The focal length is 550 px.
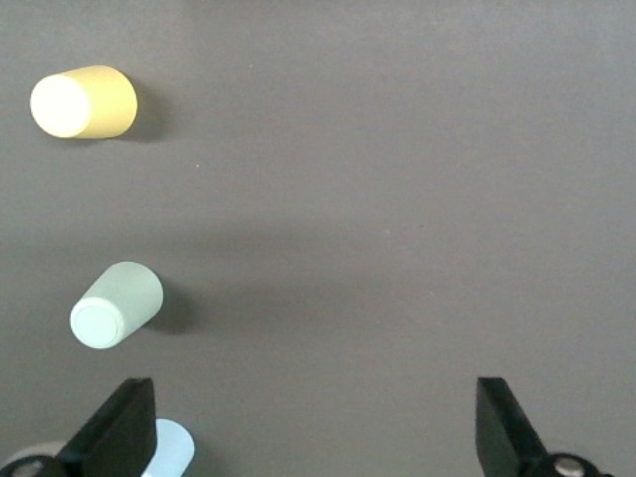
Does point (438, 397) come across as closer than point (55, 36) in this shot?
No

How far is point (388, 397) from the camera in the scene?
658 mm

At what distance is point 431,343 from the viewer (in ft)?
2.078

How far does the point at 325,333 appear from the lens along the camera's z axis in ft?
2.098

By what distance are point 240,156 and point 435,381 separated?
34.3 cm

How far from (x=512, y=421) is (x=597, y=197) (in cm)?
51.9

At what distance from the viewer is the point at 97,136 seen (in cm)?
55.2

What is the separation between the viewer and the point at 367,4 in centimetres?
52.9

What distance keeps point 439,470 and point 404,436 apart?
2.57 inches

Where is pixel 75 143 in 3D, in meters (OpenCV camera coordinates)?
(-0.261, -0.103, 0.595)

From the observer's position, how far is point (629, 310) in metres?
0.604

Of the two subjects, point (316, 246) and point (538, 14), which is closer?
point (538, 14)

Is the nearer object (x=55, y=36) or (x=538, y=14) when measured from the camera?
(x=538, y=14)

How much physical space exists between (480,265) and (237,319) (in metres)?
0.283

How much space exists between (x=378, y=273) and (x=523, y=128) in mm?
219

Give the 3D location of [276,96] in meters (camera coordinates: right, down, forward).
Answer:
(-0.042, -0.147, 0.563)

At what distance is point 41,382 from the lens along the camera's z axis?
687 mm

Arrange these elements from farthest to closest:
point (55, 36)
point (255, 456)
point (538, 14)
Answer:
point (255, 456)
point (55, 36)
point (538, 14)

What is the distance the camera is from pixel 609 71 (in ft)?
1.737

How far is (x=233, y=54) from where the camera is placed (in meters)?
0.554

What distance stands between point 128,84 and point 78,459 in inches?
20.30

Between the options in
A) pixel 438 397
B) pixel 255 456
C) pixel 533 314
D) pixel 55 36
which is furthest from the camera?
pixel 255 456

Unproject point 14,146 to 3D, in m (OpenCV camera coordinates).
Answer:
(-0.330, -0.101, 0.602)
